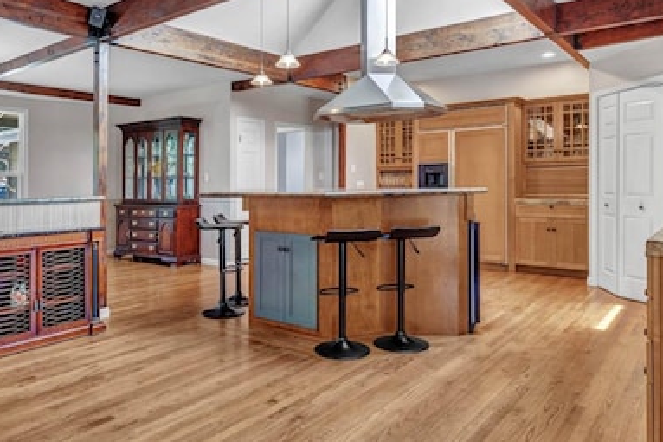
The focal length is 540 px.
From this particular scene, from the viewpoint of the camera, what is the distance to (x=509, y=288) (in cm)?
577

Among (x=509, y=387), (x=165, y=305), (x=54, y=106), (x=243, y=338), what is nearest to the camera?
(x=509, y=387)

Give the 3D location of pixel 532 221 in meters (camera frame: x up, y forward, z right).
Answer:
(0.02, 6.56, 2.35)

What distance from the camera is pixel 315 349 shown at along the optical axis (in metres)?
3.65

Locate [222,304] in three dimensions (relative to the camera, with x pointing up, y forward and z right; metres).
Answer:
(-0.69, 4.53, -0.93)

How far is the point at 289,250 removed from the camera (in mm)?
3955

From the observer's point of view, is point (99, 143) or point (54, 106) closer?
point (99, 143)

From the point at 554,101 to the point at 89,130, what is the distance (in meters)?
6.70

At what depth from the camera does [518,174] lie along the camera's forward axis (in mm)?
6693

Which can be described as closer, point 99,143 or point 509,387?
point 509,387

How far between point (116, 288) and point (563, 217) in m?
5.02

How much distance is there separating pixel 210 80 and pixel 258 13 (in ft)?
7.05

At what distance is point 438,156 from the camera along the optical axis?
7.08m

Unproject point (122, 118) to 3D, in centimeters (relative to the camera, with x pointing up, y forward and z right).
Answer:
(167, 845, -342)

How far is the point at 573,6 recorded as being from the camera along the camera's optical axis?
14.6 feet

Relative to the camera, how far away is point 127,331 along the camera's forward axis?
13.2ft

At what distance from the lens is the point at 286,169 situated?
953 centimetres

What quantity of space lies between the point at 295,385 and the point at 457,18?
12.1ft

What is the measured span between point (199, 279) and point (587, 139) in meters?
4.77

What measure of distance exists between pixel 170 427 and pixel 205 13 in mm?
3665

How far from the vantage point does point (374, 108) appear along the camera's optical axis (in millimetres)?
4166

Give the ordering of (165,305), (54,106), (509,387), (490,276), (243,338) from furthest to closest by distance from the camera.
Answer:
(54,106), (490,276), (165,305), (243,338), (509,387)

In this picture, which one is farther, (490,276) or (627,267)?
(490,276)
